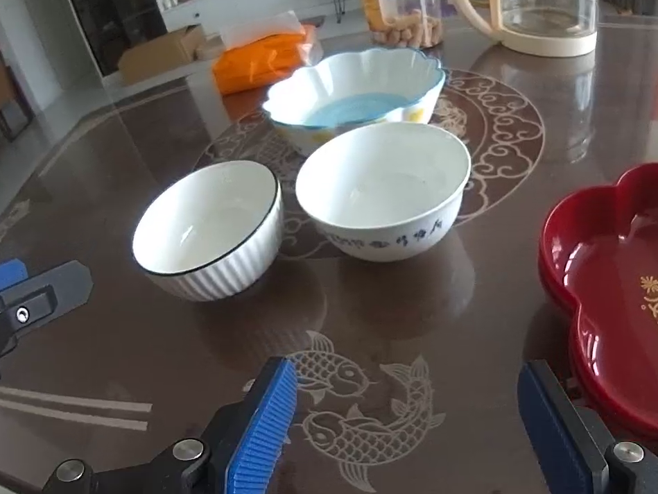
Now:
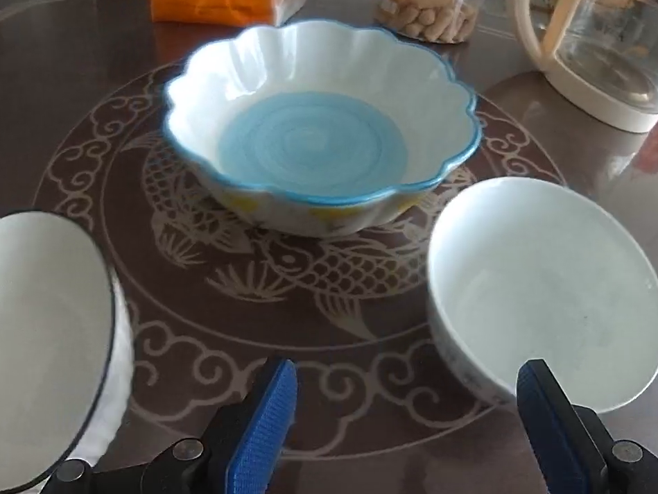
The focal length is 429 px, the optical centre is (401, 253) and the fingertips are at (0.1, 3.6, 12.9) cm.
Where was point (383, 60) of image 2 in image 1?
[383, 63]
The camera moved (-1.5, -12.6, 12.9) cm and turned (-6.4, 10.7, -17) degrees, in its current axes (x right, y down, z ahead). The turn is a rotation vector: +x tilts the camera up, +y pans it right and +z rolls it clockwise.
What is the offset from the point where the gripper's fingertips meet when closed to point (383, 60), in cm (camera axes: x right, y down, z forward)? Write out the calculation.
Same point in image 1: (383, 63)
Lens distortion: too large to triangulate
Estimated depth ≈ 27.2 cm
Right of the camera ≈ -1.2 cm
Down from the camera ≈ -13.2 cm
From the fingertips = (right, down, depth) − fingertips = (-1.2, -13.2, 27.2) − (0.1, 3.6, 12.9) = (-1.3, -16.8, 14.3) cm
Between the fingers? no
